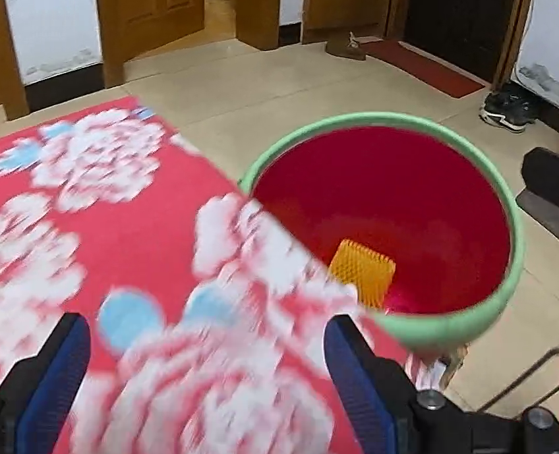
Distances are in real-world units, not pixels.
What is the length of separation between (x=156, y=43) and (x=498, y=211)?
2.037 metres

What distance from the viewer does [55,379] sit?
0.262 ft

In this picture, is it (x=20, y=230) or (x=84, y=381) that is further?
(x=20, y=230)

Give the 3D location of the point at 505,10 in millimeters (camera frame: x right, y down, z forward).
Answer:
(1367, -1203, 1836)

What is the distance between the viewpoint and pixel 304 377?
0.584 feet

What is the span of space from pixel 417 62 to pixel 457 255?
216.5 centimetres

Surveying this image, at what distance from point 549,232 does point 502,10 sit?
4.871ft

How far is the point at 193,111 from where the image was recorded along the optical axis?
1454 mm

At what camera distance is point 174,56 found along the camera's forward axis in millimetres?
1849

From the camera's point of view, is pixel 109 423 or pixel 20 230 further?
pixel 20 230

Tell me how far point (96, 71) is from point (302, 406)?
167.1cm

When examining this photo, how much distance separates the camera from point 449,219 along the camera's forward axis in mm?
398

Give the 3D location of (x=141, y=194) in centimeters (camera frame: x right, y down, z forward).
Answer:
(-9.1, -2.1, 25.7)

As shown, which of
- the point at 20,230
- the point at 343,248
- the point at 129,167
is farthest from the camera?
the point at 343,248

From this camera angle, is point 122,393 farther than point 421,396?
Yes

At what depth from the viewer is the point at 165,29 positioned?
193.6cm

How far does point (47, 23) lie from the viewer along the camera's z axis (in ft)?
3.937

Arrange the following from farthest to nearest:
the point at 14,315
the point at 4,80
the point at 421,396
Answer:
the point at 4,80 → the point at 14,315 → the point at 421,396

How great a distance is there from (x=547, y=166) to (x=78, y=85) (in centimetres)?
170.3

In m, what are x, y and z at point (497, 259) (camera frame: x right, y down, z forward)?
(0.189, 0.029, 0.312)

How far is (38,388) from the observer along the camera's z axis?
72 mm

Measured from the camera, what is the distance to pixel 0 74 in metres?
1.185

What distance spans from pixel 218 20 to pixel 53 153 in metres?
2.443
